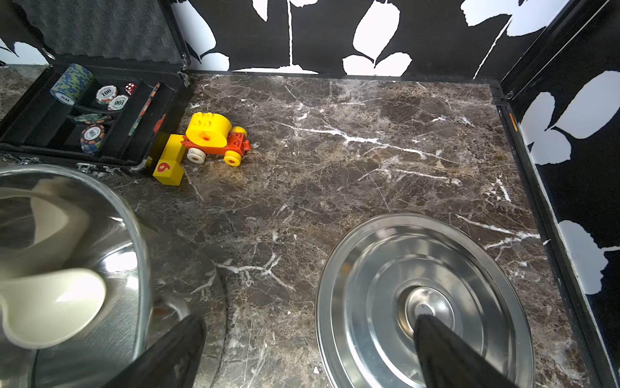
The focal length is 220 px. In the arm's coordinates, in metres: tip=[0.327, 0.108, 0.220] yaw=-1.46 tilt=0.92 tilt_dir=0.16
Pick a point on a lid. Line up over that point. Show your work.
Lid: at (405, 267)
Where the gripper would land: (316, 317)
Offset right in the image ≈ 0.119 m
Offset up in the image ≈ 0.057 m
Image right, in the arm's axes = (cos(yaw), sin(yaw)) = (cos(-1.46), sin(-1.46)) = (0.111, -0.994)
Image up, in the arm's axes = (-sin(yaw), cos(yaw)) = (0.994, 0.111)
Move = offset right × image right + offset up × image up = 0.119 × (0.111, -0.994) + 0.057 × (0.994, 0.111) = (0.070, -0.112) m
Target = tip + move = (0.327, 0.108) + (0.070, -0.112) = (0.397, -0.004) m
Distance to move = √(0.070² + (-0.112)²) = 0.132 m
Lined up before the move (within 0.02 m)? 0.132 ≥ 0.02, so no
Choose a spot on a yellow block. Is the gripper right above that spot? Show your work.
Yellow block: at (169, 171)
Where the gripper would land: (316, 317)
Offset right in the image ≈ -0.230 m
Offset up in the image ≈ 0.190 m
Image right, in the arm's axes = (cos(yaw), sin(yaw)) = (cos(-1.46), sin(-1.46)) = (0.111, -0.994)
Image up, in the arm's axes = (-sin(yaw), cos(yaw)) = (0.994, 0.111)
Move = offset right × image right + offset up × image up = -0.230 × (0.111, -0.994) + 0.190 × (0.994, 0.111) = (0.163, 0.250) m
Target = tip + move = (0.327, 0.108) + (0.163, 0.250) = (0.490, 0.358) m
Distance to move = √(0.163² + 0.250²) = 0.298 m
Lined up (within 0.02 m)? 0.298 ≥ 0.02, so no
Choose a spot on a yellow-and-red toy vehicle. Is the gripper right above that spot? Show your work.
Yellow-and-red toy vehicle: at (211, 136)
Where the gripper would land: (316, 317)
Offset right in the image ≈ -0.158 m
Offset up in the image ≈ 0.232 m
Image right, in the arm's axes = (cos(yaw), sin(yaw)) = (cos(-1.46), sin(-1.46)) = (0.111, -0.994)
Image up, in the arm's axes = (-sin(yaw), cos(yaw)) = (0.994, 0.111)
Move = offset right × image right + offset up × image up = -0.158 × (0.111, -0.994) + 0.232 × (0.994, 0.111) = (0.213, 0.183) m
Target = tip + move = (0.327, 0.108) + (0.213, 0.183) = (0.540, 0.291) m
Distance to move = √(0.213² + 0.183²) = 0.281 m
Lined up (within 0.02 m)? 0.281 ≥ 0.02, so no
